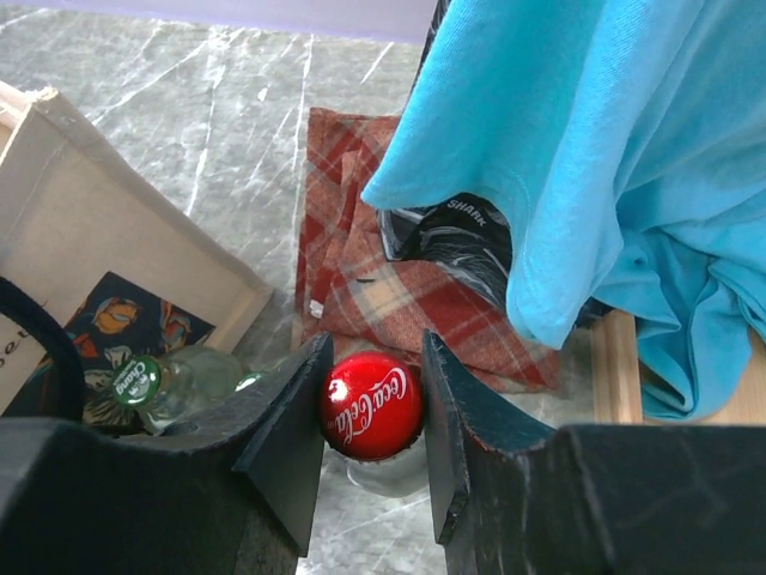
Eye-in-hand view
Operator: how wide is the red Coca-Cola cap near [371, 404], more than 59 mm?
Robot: nope
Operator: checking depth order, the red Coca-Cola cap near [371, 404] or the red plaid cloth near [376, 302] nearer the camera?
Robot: In the depth comparison of the red Coca-Cola cap near [371, 404] and the red plaid cloth near [376, 302], the closer one is the red Coca-Cola cap.
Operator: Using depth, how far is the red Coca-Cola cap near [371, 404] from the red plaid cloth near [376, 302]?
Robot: The vector from the red Coca-Cola cap near [371, 404] to the red plaid cloth near [376, 302] has a length of 26.5 cm.
